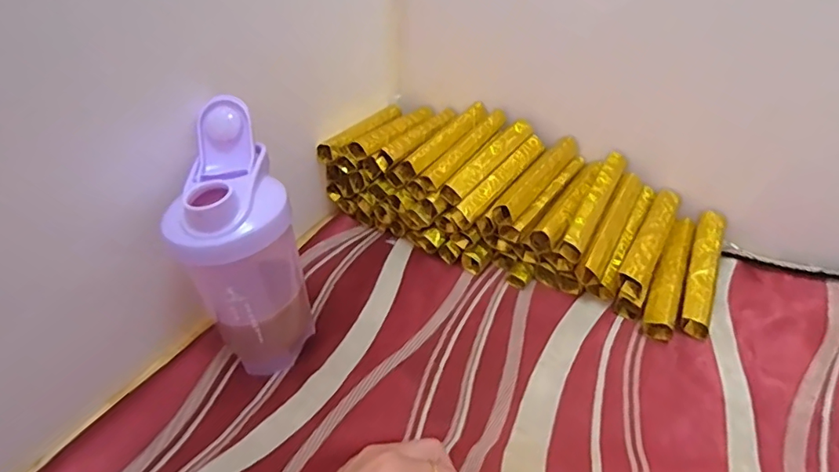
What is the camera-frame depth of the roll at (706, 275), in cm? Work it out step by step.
Edges: (713, 211), (691, 336)
Real size across the line of sight ~ 11.2 cm
Size in pixels = sqrt((713 - 691)**2 + (336 - 211)**2) = 127 px
Focal length ~ 520 px
Distance from the camera = focal length * real size / size in pixels = 520 * 11.2 / 127 = 45.9 cm
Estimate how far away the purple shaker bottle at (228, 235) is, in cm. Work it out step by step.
Edges: (197, 122), (302, 346)
Real size across the line of sight ~ 19.4 cm
Size in pixels = sqrt((302 - 197)**2 + (346 - 122)**2) = 247 px
Distance from the camera = focal length * real size / size in pixels = 520 * 19.4 / 247 = 40.8 cm
